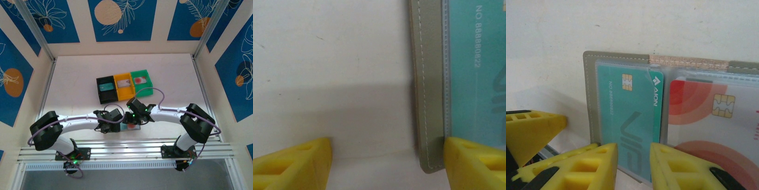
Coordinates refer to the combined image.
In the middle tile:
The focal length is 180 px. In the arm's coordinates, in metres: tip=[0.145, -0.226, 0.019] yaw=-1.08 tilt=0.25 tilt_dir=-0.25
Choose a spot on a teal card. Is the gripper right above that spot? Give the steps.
Teal card: pixel (486, 60)
Spot straight below the gripper: (385, 139)
Gap right in the picture ≈ 0.047 m
Gap up in the picture ≈ 0.043 m
Picture right, in the arm's axes = (cos(yaw), sin(yaw)) = (cos(-1.08), sin(-1.08)) = (0.471, -0.882)
Picture up, in the arm's axes = (-sin(yaw), cos(yaw)) = (0.882, 0.471)
Move = gap right · picture right + gap up · picture up = 0.047 · (0.471, -0.882) + 0.043 · (0.882, 0.471) = (0.060, -0.021) m
New position = tip + move = (0.145, -0.226) + (0.060, -0.021) = (0.205, -0.247) m
Length of the move = √(0.060² + (-0.021)²) = 0.064 m
Lined up (within 0.02 m)? 0.064 ≥ 0.02, so no
